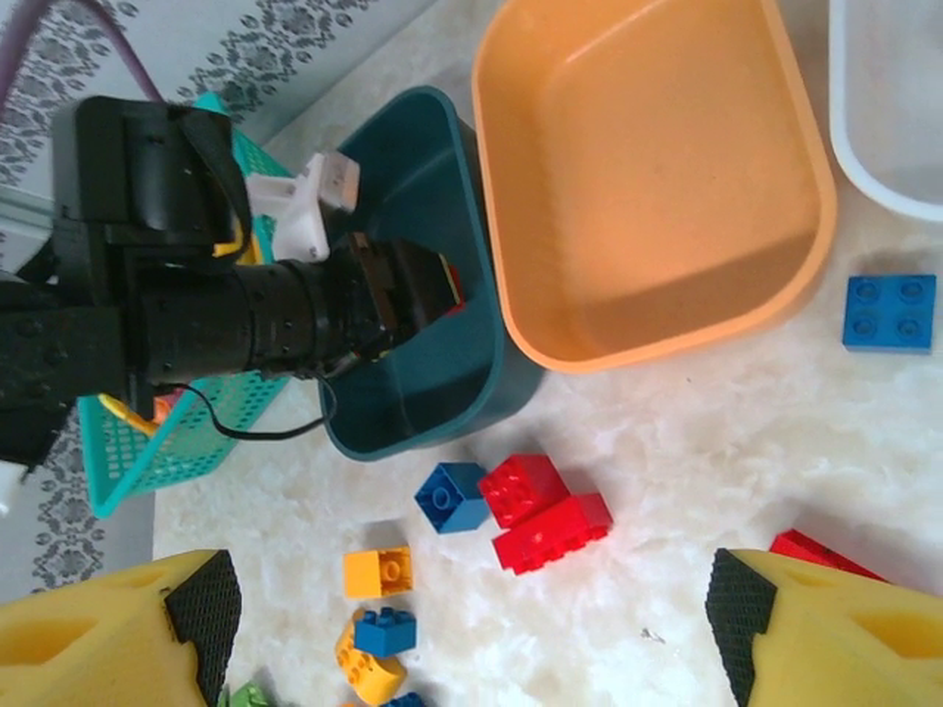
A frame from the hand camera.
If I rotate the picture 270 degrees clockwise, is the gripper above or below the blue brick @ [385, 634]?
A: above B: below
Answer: A
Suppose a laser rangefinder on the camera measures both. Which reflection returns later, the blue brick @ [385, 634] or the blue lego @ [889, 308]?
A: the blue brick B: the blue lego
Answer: A
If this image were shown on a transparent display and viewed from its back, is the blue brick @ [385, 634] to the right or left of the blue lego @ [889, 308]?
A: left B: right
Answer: B
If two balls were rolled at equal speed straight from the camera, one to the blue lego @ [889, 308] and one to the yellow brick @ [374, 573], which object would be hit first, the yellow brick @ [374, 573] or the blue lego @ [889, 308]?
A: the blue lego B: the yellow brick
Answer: A
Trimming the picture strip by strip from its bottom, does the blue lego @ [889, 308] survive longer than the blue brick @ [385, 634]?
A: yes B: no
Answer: A
